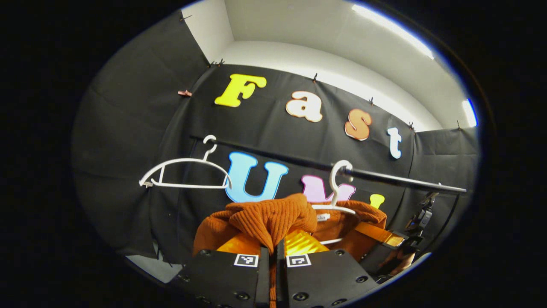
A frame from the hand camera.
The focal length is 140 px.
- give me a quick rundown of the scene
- A wide-angle view shows a dark backdrop with colorful cutout letters on it and a clothes rail running in front. White hangers are on the rail, and a rust-orange ribbed garment is bunched up by the black gripper at the bottom. The upper part of the room is pale, with bright strip lights overhead.
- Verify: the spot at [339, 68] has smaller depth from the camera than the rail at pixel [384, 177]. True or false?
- False.
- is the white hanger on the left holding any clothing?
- No, it's empty.
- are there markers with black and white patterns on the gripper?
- Yes, one on each finger.
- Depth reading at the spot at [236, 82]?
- 0.847 m.
